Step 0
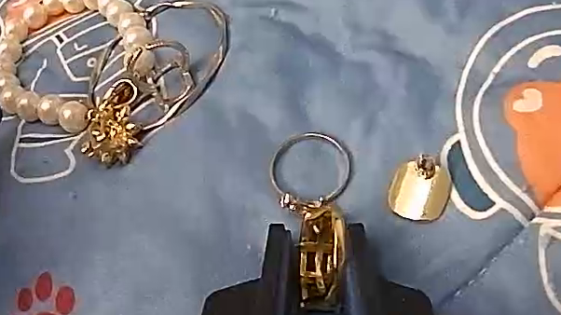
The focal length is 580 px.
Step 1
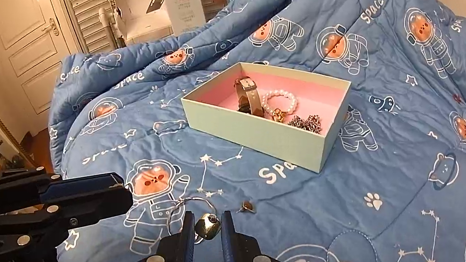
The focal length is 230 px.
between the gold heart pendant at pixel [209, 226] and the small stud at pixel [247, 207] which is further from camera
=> small stud
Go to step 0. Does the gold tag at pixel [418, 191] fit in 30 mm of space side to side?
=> yep
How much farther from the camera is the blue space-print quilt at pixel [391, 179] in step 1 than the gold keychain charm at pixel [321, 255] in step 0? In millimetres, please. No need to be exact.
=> 70
